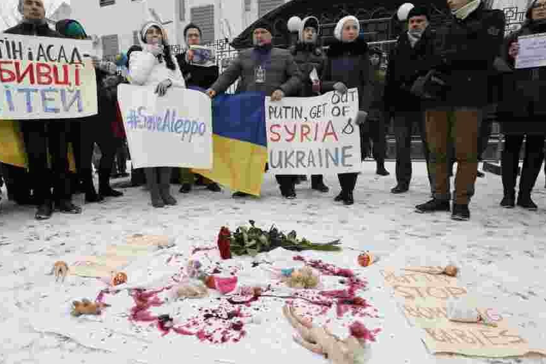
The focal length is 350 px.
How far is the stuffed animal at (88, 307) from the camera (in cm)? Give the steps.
Edges: (72, 308), (108, 305)
Real span ≈ 16.0 cm
Span in the image = √((108 − 72)² + (308 − 305)²) = 36 px
Depth = focal length × real span ÷ span in the image = 350 × 16.0 ÷ 36 = 155.6 cm
